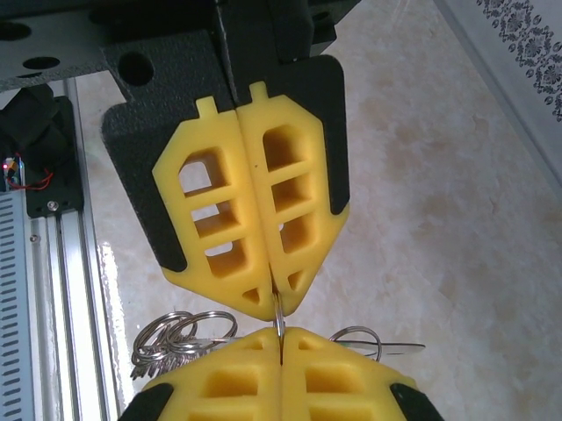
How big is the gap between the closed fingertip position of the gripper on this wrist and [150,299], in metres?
0.403

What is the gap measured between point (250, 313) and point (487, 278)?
51.1 centimetres

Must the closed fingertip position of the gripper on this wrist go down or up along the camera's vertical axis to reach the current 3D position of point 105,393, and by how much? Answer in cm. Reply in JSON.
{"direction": "down", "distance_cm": 17.8}

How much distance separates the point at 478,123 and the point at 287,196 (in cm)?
63.3

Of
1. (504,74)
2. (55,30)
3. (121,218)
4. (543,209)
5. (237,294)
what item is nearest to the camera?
(55,30)

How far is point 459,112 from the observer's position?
1.994ft

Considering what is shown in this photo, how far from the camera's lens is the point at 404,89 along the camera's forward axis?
0.617 m

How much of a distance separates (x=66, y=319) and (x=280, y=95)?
18.81 inches

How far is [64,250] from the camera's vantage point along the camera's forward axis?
46.4 centimetres

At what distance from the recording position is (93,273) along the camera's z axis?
1.497 feet

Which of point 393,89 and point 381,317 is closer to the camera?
point 381,317

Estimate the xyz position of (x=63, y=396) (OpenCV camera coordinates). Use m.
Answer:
(-0.256, 0.215, 0.402)

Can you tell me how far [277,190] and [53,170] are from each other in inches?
20.28

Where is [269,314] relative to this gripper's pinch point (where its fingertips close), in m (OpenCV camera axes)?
(-0.004, -0.006, 0.006)

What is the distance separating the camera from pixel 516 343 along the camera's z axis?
1.536ft

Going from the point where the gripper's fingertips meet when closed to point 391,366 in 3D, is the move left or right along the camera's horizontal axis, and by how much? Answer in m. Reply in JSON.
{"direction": "right", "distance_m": 0.142}

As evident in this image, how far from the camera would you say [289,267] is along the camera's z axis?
9.4 cm

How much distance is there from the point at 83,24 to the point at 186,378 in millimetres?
69

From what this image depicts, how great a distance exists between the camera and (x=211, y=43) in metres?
0.067

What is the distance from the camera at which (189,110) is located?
6.8 centimetres

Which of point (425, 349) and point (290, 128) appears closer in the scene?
point (290, 128)

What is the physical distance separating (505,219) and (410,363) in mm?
276

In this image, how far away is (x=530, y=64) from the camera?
593 mm

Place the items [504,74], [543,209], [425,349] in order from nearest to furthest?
[425,349]
[543,209]
[504,74]

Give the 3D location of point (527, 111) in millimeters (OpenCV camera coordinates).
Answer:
(443, -184, 615)

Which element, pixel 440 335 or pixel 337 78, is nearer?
pixel 337 78

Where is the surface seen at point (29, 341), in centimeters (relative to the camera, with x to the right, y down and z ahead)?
(-30.9, 15.7, 41.9)
